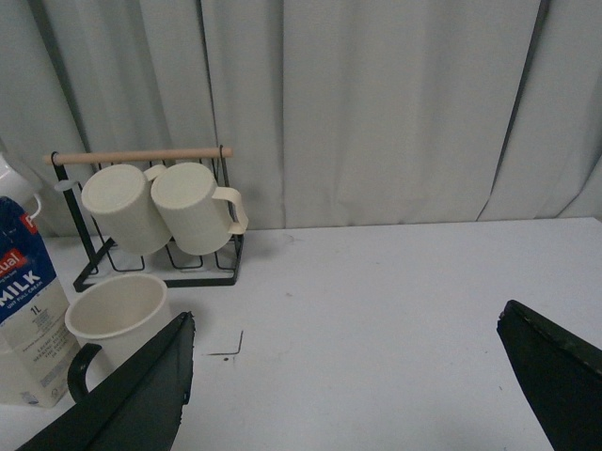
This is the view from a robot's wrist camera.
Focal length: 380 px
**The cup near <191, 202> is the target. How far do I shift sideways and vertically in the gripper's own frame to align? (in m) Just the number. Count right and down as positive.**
(-0.134, 0.115)

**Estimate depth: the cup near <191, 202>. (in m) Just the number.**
0.424

